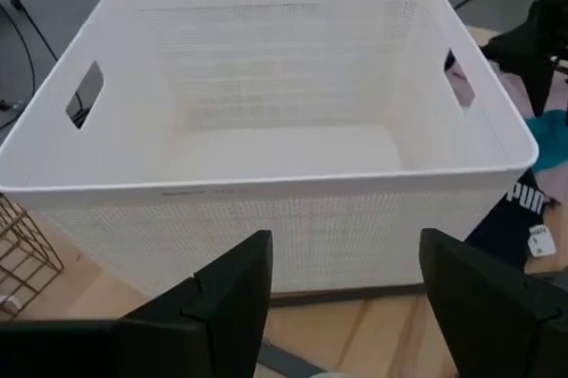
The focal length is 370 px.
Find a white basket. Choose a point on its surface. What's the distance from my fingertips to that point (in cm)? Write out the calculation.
Where the fingertips would meet: at (343, 241), depth ~ 11.0 cm
White basket: at (285, 212), depth ~ 26.8 cm
Forward = object depth - fingertip depth = 26.8 - 11.0 = 15.8 cm
Right of the fingertips ~ -2.8 cm
Down from the fingertips ~ 0.7 cm
Total distance = sqrt(forward**2 + right**2 + down**2) = sqrt(15.8**2 + (-2.8)**2 + 0.7**2) = 16.1 cm
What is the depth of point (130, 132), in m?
0.419
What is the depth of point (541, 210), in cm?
42.8
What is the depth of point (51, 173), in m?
0.288
